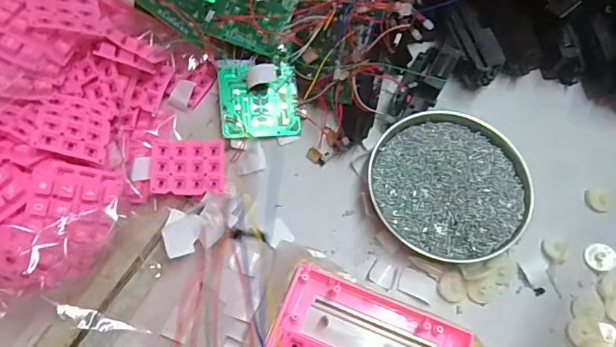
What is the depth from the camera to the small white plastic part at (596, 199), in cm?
39.3
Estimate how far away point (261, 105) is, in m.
0.402
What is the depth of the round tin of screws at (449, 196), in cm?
38.8
